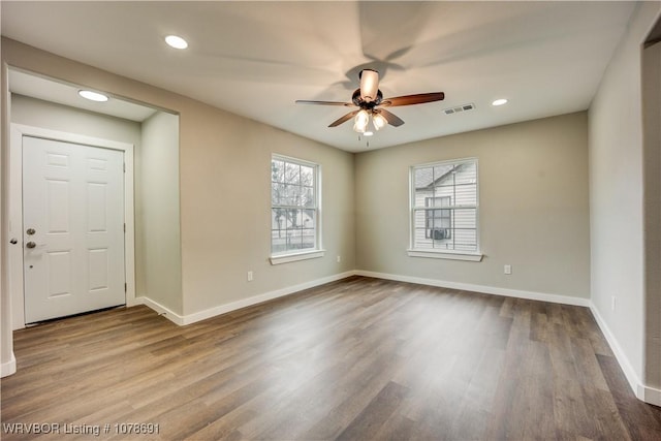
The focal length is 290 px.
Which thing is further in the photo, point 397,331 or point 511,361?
point 397,331

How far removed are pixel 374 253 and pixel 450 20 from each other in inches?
167

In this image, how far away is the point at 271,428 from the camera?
161 centimetres

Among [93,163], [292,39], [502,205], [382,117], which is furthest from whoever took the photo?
[502,205]

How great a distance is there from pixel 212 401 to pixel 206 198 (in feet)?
7.39

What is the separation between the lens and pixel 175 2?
71.3 inches

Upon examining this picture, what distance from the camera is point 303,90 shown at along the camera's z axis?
304 cm

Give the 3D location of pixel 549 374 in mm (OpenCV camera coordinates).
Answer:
(1660, 1164, 2156)

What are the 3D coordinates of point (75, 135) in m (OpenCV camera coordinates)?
(-3.11, -1.04, 3.48)

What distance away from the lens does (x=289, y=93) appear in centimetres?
312

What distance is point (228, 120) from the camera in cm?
367

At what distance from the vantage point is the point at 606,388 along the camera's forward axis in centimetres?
197

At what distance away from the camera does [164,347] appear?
264cm

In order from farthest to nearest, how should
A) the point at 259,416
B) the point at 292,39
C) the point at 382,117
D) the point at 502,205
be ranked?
the point at 502,205 → the point at 382,117 → the point at 292,39 → the point at 259,416

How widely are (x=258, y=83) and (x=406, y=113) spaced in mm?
1888

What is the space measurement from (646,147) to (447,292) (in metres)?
3.09

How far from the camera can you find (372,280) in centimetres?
540

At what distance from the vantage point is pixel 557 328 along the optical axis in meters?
3.00

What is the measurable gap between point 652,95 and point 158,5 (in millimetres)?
3199

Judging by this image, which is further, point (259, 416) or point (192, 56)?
point (192, 56)

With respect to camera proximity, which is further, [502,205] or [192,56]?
[502,205]

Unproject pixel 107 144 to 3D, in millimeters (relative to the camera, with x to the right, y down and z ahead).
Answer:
(-2927, -1005, 3748)

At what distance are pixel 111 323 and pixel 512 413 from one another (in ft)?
12.9
